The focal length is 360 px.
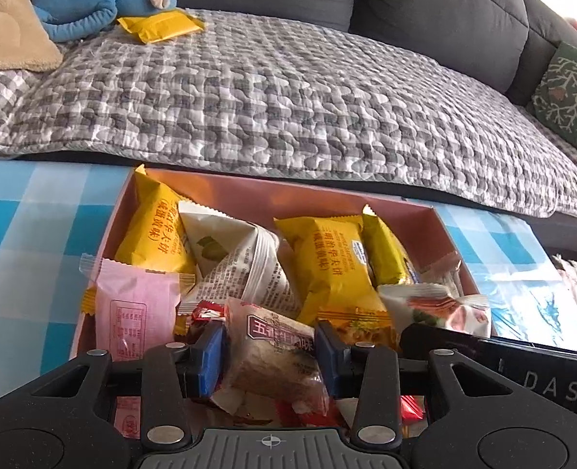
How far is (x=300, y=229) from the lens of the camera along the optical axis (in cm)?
24.7

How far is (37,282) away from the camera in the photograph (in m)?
0.201

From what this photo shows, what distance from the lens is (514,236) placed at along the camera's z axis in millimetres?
409

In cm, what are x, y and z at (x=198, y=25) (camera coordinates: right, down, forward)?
(-13.6, -32.3, 47.7)

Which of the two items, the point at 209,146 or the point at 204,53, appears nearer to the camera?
the point at 209,146

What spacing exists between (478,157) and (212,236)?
0.381 meters

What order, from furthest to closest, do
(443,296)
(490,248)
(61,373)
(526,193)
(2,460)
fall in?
(526,193) → (490,248) → (443,296) → (61,373) → (2,460)

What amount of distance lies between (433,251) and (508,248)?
182 millimetres

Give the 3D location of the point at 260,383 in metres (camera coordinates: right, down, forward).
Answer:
(-0.012, 0.064, 0.146)

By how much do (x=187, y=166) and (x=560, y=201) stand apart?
0.609 metres

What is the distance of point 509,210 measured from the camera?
45.7cm

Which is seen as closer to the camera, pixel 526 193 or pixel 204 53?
pixel 204 53

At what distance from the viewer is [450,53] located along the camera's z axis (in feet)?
2.663

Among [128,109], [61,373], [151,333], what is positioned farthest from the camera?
[128,109]

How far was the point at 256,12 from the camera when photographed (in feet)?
2.200

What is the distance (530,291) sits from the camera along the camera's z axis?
334mm

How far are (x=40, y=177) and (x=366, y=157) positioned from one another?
0.320 meters

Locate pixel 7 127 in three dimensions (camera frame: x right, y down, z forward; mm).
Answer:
(-290, -115, 280)

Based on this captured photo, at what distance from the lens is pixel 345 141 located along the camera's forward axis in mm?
362

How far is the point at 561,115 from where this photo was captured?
0.808 metres

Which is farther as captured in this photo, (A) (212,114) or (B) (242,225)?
(A) (212,114)

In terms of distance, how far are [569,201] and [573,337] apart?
34.3 cm

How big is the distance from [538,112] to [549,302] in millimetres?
856
